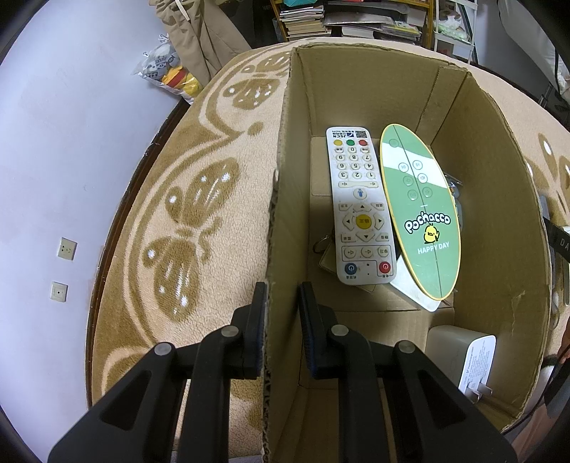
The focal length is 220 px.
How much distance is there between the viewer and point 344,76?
133mm

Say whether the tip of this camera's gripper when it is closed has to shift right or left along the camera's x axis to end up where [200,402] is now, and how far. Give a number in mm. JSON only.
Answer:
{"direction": "left", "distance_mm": 22}

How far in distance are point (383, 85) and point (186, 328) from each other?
0.29m

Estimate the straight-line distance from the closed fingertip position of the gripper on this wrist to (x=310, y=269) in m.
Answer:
0.05

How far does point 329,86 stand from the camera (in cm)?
14.6

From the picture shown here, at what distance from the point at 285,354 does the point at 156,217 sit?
0.26 m

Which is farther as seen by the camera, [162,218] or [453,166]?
[162,218]

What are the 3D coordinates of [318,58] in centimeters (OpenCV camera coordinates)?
(2.6, -12.6, 12.0)

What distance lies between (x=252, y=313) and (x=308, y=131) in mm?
151

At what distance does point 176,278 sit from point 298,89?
21.6cm

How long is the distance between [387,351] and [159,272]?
24.8 cm

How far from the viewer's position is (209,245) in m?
0.22

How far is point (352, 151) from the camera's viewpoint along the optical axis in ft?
0.57

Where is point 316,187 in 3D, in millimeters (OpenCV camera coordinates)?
(31, -41, 192)

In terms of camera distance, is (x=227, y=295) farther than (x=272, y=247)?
Yes

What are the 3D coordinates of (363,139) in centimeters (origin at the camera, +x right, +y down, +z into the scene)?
(7.4, -8.5, 17.8)

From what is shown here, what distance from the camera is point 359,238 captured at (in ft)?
0.47

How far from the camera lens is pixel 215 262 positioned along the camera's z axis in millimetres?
211

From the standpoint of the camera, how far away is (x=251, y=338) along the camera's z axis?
0.07 metres

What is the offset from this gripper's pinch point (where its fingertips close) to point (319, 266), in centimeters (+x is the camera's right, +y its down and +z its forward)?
(3.0, -0.8, 4.3)

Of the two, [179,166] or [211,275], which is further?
[179,166]

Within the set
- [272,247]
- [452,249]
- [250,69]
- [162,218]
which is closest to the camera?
[272,247]

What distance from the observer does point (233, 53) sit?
0.74m

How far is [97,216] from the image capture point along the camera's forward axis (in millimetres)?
751

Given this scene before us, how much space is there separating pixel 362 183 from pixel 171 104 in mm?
1212

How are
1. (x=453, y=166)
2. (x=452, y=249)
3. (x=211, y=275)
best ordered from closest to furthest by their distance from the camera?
(x=452, y=249), (x=453, y=166), (x=211, y=275)

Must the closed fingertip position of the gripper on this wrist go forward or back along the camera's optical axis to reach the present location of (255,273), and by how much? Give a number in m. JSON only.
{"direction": "forward", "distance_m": 0.064}
